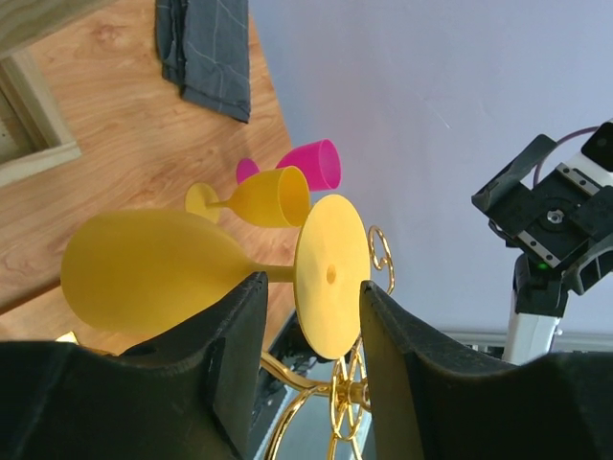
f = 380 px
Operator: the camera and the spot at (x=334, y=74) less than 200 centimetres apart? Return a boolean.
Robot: true
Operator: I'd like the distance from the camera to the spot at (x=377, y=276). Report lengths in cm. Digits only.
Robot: 101.2
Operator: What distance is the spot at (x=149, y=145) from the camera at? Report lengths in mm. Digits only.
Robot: 500
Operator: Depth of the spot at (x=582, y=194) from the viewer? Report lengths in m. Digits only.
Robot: 0.388
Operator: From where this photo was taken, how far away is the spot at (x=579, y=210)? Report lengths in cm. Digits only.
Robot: 37.5
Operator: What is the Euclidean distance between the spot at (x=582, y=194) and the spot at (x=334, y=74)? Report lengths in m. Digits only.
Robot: 0.547
